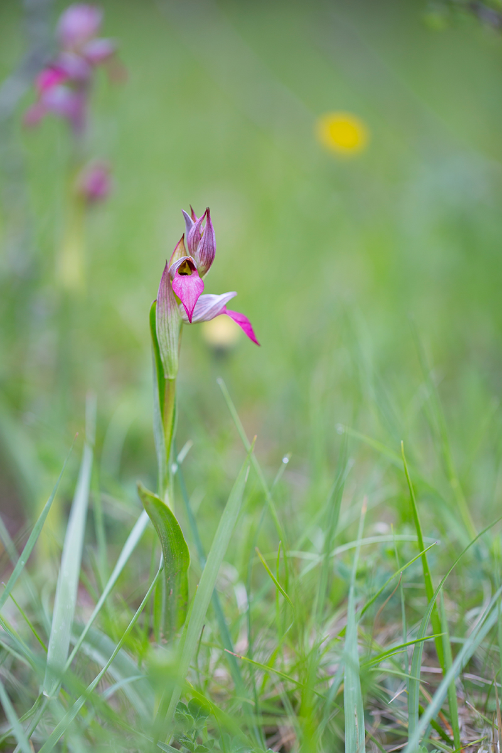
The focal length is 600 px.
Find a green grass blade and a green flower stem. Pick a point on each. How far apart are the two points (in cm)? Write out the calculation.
Green grass blade: pixel (207, 584), depth ≈ 20.5 cm
Green flower stem: pixel (168, 433), depth ≈ 21.5 cm
Difference across the image ≈ 5.3 cm
Depth difference = 21.5 - 20.5 = 1.0 cm
Total distance = √(difference across the image² + depth difference²) = √(5.3² + 1.0²) = 5.4 cm
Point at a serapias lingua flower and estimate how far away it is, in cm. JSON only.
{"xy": [191, 290], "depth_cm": 19.2}
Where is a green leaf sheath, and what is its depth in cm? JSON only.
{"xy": [162, 409], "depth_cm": 21.5}
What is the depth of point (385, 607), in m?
0.272
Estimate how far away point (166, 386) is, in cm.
21.4
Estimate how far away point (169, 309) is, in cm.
20.1
